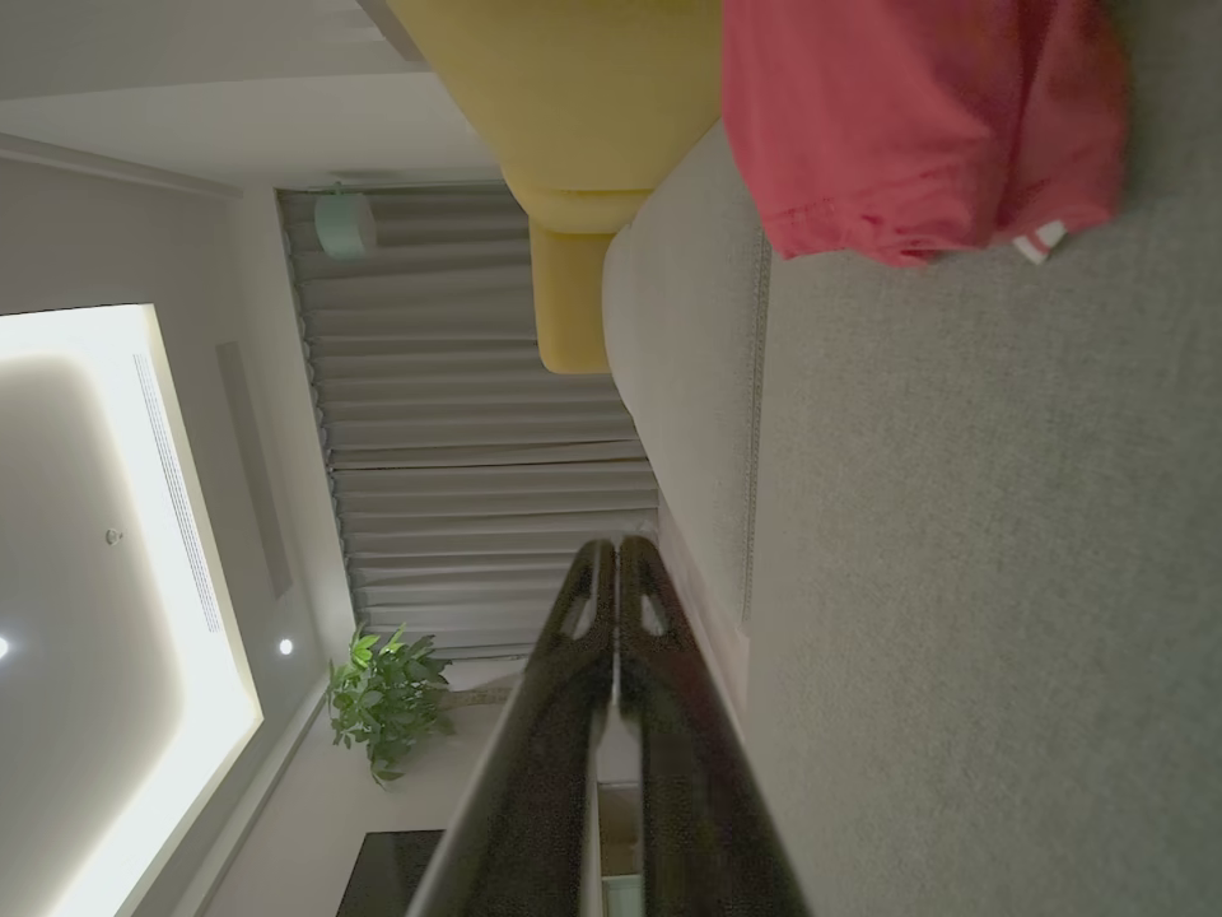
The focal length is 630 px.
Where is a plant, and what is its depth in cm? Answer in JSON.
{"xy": [386, 689], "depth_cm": 331.1}
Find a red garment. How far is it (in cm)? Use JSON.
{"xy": [923, 112], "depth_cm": 13.7}
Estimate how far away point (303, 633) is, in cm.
396.1
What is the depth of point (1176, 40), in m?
0.11
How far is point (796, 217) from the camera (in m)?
0.22
